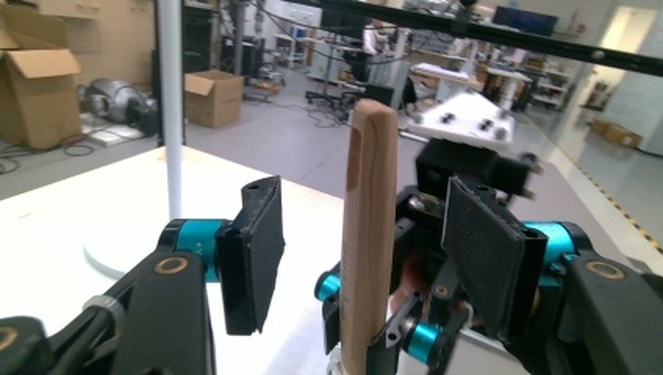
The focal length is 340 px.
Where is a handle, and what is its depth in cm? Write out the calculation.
Position in the image: (368, 235)
Edges: (343, 236), (393, 238)
Size in pixels = sqrt((393 - 343)^2 + (238 - 236)^2) = 50 px
Physical size: about 1.8 cm
Distance = focal length * physical size / size in pixels = 340 * 1.8 / 50 = 12.2 cm
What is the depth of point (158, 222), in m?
0.463
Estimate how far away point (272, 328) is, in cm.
35.8
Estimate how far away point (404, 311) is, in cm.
14.9
